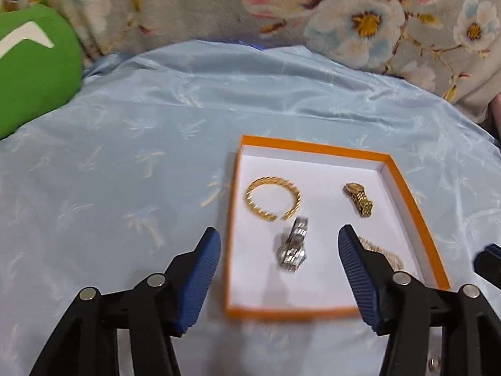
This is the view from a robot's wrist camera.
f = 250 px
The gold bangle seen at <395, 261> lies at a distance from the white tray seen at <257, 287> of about 5.8 inches.
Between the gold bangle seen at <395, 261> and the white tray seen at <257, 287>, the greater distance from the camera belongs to the gold bangle.
